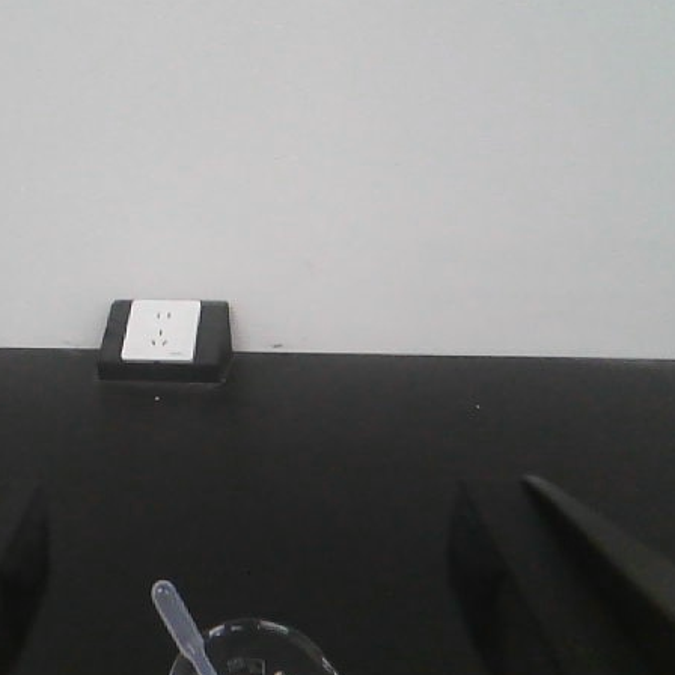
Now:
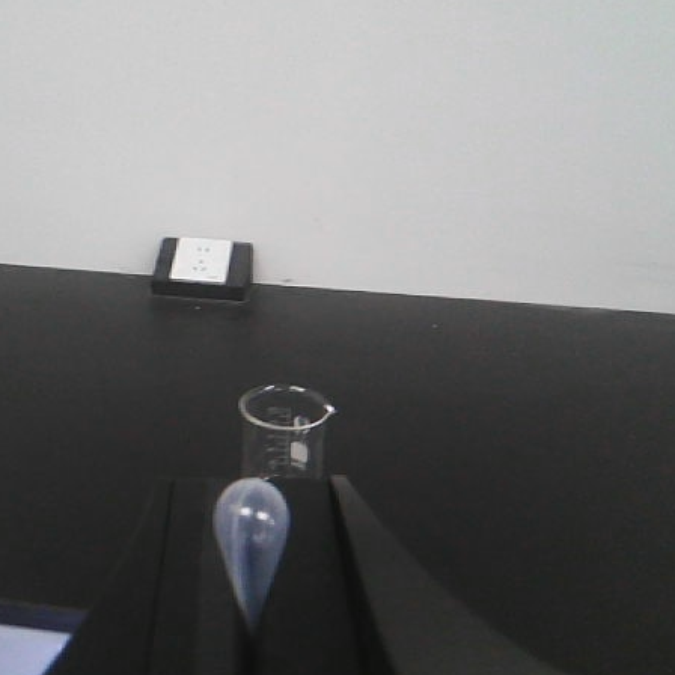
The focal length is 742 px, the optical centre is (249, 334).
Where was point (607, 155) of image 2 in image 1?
out of view
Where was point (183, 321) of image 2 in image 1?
[135, 422]
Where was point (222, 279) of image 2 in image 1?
[188, 355]
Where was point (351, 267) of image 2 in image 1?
[359, 324]
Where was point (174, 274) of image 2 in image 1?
[126, 353]
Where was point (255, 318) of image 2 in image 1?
[233, 409]
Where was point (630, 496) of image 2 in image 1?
out of view
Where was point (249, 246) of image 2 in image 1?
[224, 305]
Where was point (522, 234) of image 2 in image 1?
[584, 267]
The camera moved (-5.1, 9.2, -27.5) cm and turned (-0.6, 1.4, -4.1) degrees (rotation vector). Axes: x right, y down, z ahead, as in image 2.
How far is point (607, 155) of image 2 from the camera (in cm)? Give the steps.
Same point in image 1: out of view, so can't triangulate
Depth by eye ≈ 104.6 cm
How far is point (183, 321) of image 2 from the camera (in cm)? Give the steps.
Same point in image 1: (135, 422)
Lens distortion: small
With the camera's turn undone = (135, 422) rotated by (0.6, -1.4, 4.1) degrees = (111, 405)
Disparity in y = 405 - 321 = 84 px
Pixels from centre = 405 - 334 = 71 px
Depth = (focal length · move down - pixels from centre · move ahead) / disparity = (742 · 9.2 - 71 · (-27.5)) / 84 = (6826.4 - (-1952.5)) / 84 = 8778.9 / 84 = 104.5 cm
